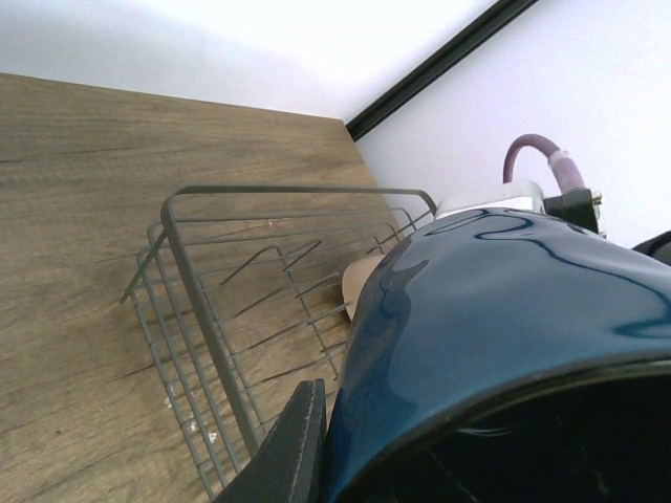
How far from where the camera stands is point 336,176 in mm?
634

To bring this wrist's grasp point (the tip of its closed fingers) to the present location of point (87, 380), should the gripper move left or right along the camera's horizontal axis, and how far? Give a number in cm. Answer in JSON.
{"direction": "left", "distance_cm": 16.9}

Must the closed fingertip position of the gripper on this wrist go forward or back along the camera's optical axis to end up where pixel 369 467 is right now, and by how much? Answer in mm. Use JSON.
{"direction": "back", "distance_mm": 36}

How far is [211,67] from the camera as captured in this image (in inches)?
17.27

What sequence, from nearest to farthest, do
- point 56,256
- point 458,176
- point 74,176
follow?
point 56,256, point 74,176, point 458,176

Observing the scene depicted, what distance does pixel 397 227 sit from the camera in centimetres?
71.4

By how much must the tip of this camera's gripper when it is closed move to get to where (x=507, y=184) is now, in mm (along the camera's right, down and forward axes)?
(65, -62, 65)

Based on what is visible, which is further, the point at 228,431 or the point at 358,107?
the point at 358,107

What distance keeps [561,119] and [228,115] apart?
48.4 cm

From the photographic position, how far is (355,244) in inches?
23.28

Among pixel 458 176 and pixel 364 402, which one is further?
pixel 458 176

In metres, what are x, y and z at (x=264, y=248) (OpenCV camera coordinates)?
(-0.080, -0.007, 0.438)

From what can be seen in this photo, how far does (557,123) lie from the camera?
617 mm

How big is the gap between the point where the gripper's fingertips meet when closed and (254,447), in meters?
0.141

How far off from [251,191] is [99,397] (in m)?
0.174

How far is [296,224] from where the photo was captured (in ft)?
1.672

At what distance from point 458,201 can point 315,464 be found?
0.131 metres

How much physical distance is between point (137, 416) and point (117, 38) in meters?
0.307

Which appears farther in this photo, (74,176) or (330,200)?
(330,200)

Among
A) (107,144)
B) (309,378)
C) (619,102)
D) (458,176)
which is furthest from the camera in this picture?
(458,176)

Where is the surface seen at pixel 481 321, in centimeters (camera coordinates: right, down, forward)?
(2.1, 1.0, 6.1)

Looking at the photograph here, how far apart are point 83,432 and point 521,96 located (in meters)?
0.685

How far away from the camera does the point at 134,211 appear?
35.3 cm

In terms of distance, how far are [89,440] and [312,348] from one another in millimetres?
224

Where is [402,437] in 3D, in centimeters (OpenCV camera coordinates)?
(1.0, 2.8, 6.3)

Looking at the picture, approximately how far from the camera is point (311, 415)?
0.241 feet

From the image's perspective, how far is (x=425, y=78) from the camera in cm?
68.5
